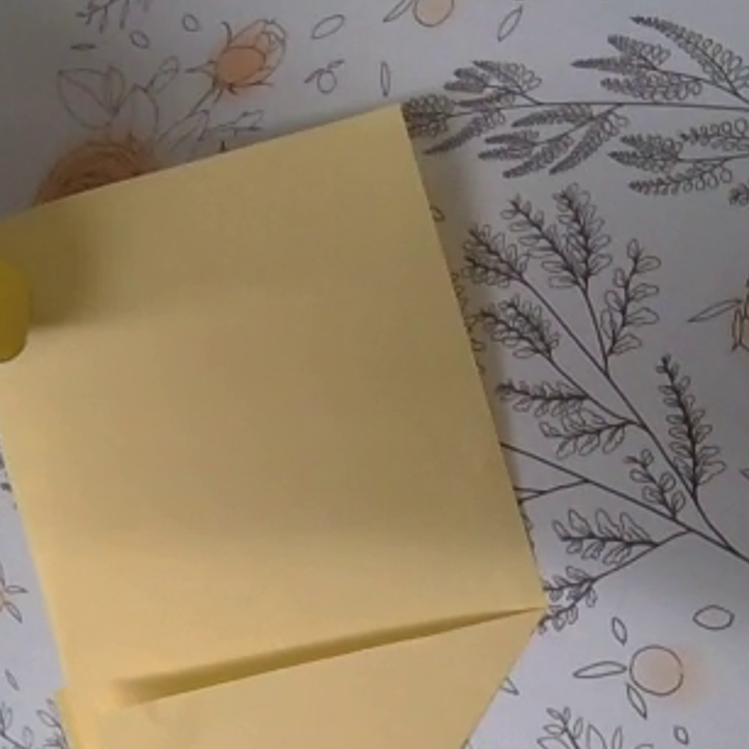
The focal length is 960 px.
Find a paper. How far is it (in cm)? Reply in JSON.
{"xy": [252, 452], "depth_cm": 20.1}
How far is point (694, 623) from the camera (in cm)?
17.1
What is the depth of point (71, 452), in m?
0.211
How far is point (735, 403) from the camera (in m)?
0.173
